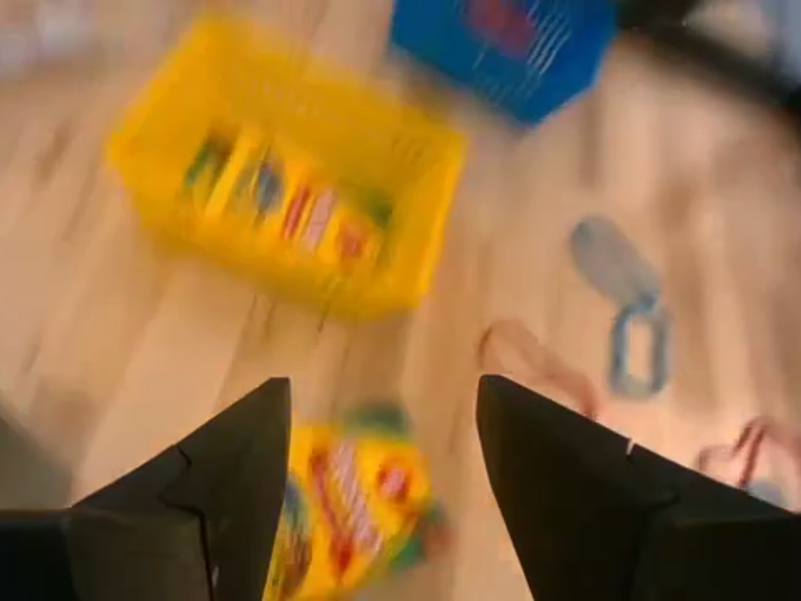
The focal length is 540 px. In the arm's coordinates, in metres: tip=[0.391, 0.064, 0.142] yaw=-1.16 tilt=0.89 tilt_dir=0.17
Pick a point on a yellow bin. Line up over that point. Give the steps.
Yellow bin: pixel (241, 85)
Where the gripper would land: (270, 510)
Offset right in the picture ~ -0.036 m
Offset up in the picture ~ 0.214 m
Picture right, in the arm's axes = (cos(yaw), sin(yaw)) = (cos(-1.16), sin(-1.16)) = (0.399, -0.917)
Picture up, in the arm's axes = (-sin(yaw), cos(yaw)) = (0.917, 0.399)
Move = offset right * picture right + offset up * picture up = -0.036 * (0.399, -0.917) + 0.214 * (0.917, 0.399) = (0.182, 0.118) m
Target = tip + move = (0.391, 0.064) + (0.182, 0.118) = (0.573, 0.182) m
Length of the move = sqrt(0.182**2 + 0.118**2) = 0.217 m
Lined up already (within 0.02 m)? 0.217 >= 0.02, so no
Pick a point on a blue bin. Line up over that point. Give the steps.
Blue bin: pixel (559, 32)
Where the gripper would land: (270, 510)
Offset right in the picture ~ 0.203 m
Offset up in the picture ~ 0.362 m
Picture right, in the arm's axes = (cos(yaw), sin(yaw)) = (cos(-1.16), sin(-1.16)) = (0.399, -0.917)
Picture up, in the arm's axes = (-sin(yaw), cos(yaw)) = (0.917, 0.399)
Move = offset right * picture right + offset up * picture up = 0.203 * (0.399, -0.917) + 0.362 * (0.917, 0.399) = (0.413, -0.042) m
Target = tip + move = (0.391, 0.064) + (0.413, -0.042) = (0.804, 0.022) m
Length of the move = sqrt(0.413**2 + (-0.042)**2) = 0.415 m
Lined up already (within 0.02 m)? 0.415 >= 0.02, so no
